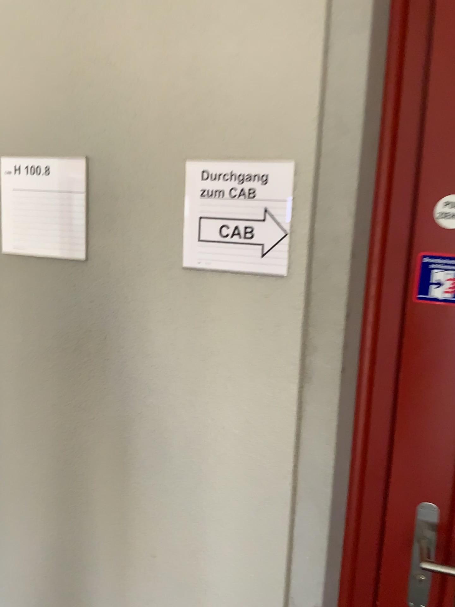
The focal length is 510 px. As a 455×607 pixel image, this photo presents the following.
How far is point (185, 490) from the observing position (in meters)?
1.08

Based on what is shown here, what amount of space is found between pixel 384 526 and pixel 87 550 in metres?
0.67

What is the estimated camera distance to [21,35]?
1.06m

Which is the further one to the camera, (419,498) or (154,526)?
(154,526)

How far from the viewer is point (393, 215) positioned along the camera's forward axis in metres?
0.95

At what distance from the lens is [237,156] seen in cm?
95

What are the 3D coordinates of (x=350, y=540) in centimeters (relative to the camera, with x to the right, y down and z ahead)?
(26, 51, 106)

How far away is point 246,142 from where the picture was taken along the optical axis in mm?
941

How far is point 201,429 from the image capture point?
104 cm

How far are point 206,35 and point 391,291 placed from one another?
0.59m

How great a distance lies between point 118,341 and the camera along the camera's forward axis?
1078mm

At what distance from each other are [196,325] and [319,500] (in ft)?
1.33

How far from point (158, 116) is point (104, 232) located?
26cm

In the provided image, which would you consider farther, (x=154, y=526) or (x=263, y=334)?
(x=154, y=526)

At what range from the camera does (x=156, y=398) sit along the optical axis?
3.50ft

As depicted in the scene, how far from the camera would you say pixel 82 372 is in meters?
1.11

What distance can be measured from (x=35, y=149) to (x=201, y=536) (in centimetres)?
90

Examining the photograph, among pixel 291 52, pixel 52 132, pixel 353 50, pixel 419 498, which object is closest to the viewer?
pixel 353 50

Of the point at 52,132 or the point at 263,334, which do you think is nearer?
the point at 263,334

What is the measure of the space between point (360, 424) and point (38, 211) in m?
0.81

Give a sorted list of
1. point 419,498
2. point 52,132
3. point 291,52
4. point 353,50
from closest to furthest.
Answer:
point 353,50 → point 291,52 → point 419,498 → point 52,132

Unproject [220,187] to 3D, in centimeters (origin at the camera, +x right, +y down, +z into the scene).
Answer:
(-1, -21, 97)

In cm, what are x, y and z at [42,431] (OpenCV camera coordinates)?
(-42, 31, 117)
